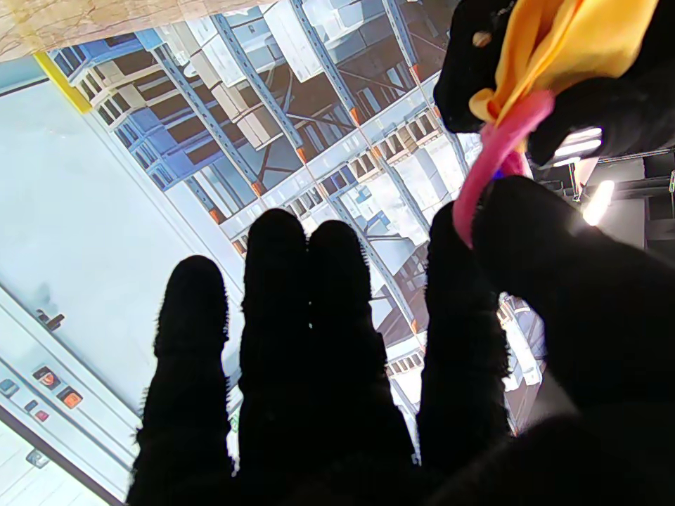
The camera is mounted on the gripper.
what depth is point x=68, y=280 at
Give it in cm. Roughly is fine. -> 40 cm.
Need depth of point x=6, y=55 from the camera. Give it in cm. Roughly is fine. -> 36 cm.
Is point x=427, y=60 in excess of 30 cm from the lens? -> Yep.
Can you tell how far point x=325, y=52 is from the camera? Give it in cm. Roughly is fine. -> 63 cm.
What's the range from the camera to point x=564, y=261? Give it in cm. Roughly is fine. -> 7 cm.
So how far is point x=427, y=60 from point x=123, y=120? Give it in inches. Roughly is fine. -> 25 in.
